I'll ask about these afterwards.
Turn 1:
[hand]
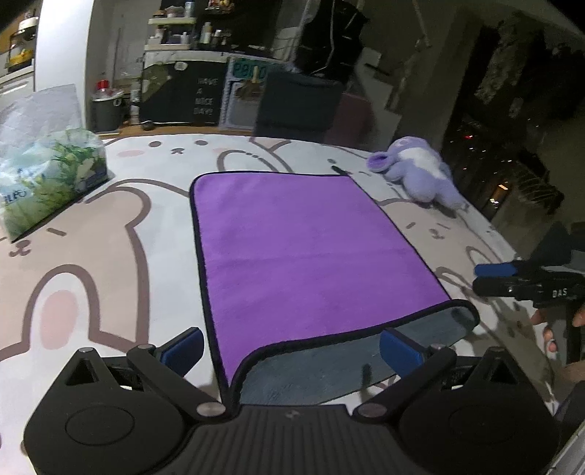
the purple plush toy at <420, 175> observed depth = 47.1 centimetres
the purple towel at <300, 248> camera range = 30.0 centimetres
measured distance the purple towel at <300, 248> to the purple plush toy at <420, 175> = 33.7 centimetres
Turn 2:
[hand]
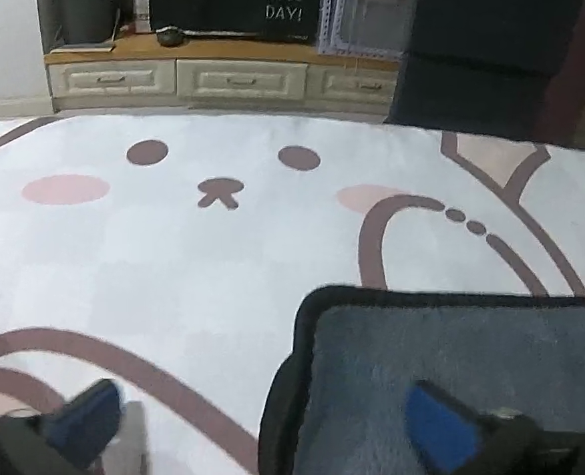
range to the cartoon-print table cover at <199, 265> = 21.5 centimetres
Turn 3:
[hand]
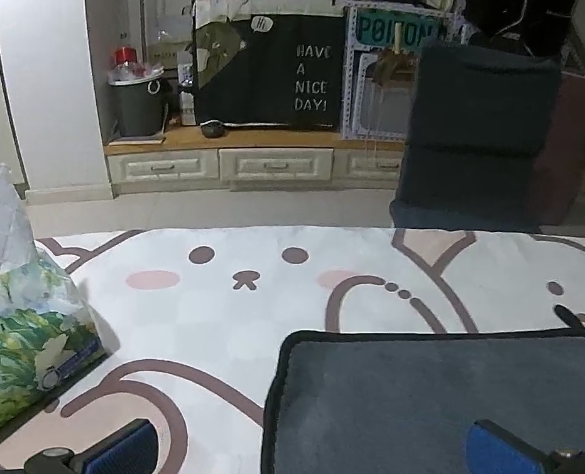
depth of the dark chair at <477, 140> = 104.4 centimetres
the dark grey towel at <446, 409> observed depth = 28.4 centimetres
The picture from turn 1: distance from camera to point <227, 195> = 33.9 centimetres
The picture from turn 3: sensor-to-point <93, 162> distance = 193.3 centimetres
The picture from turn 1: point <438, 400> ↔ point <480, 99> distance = 235.3 centimetres
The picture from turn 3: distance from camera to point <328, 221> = 182.5 centimetres
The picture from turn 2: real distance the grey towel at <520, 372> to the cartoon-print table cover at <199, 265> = 14.2 centimetres
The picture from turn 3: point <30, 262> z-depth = 29.2 centimetres
